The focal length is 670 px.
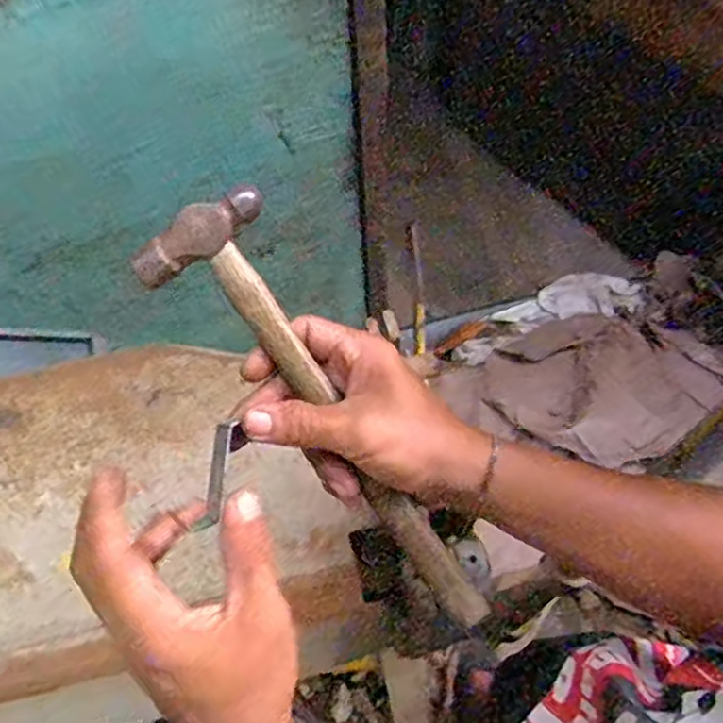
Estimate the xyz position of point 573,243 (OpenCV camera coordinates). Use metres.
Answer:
(0.524, -0.291, 1.646)

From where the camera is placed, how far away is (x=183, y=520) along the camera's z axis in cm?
37.8

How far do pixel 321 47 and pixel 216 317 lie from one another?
1.734ft

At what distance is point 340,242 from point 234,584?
0.89 m

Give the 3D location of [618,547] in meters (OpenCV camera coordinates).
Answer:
(0.148, 0.107, 0.384)

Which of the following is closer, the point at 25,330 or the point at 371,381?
the point at 371,381

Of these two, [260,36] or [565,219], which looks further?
[565,219]

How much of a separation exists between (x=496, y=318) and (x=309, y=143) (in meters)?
0.78

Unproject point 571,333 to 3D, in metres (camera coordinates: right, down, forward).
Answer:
(0.479, -0.063, 1.517)

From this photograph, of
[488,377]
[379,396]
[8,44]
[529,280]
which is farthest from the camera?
[529,280]

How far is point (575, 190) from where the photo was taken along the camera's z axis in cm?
161.5

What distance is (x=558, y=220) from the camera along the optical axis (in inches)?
65.15

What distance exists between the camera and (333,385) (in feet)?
1.25

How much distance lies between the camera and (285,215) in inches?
42.93

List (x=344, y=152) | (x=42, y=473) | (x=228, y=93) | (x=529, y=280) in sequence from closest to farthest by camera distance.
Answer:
(x=42, y=473) → (x=228, y=93) → (x=344, y=152) → (x=529, y=280)

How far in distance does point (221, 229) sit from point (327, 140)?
692 millimetres

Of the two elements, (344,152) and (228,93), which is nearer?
(228,93)

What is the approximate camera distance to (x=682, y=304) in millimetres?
1515

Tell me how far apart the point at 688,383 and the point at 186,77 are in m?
1.15

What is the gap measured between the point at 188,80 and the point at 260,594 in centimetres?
75.7

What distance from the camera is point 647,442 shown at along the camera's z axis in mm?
1347

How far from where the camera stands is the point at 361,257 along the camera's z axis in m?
1.22

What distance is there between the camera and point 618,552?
1.260ft
